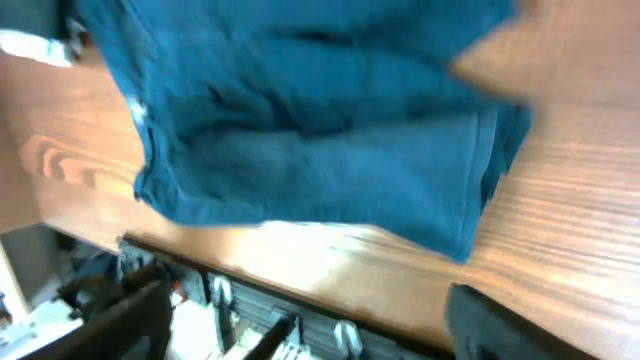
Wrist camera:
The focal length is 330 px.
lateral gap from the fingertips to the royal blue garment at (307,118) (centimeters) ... left by 1.2
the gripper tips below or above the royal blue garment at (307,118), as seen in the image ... below
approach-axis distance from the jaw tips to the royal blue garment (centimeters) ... 26.6
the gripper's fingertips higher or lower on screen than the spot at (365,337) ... higher
